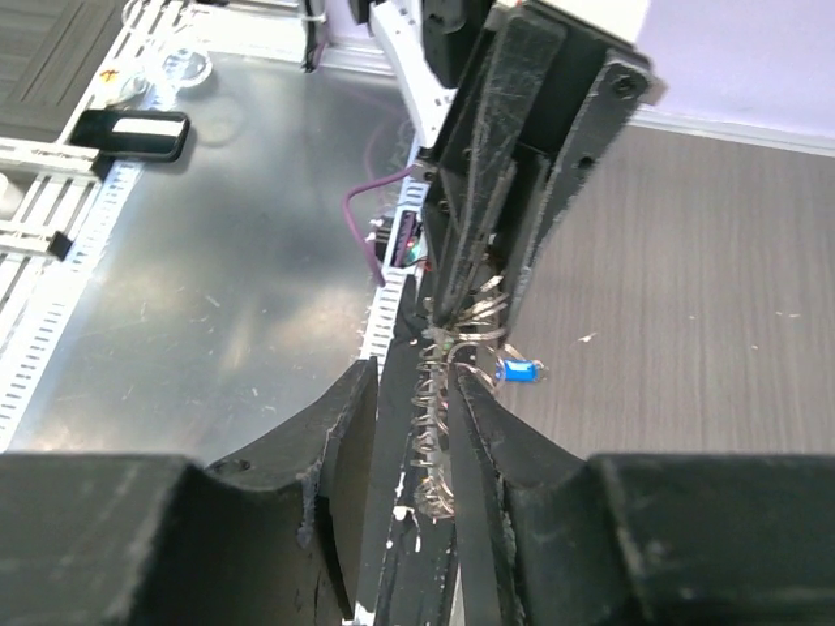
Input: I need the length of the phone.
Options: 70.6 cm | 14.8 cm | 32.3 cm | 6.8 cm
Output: 14.8 cm
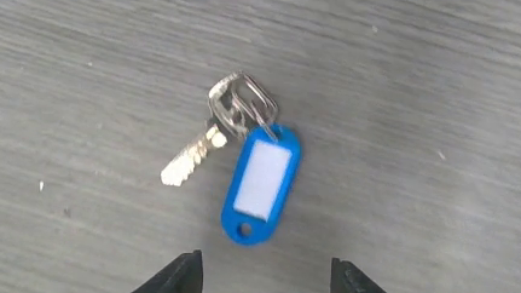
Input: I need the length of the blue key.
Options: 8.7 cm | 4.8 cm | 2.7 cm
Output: 4.8 cm
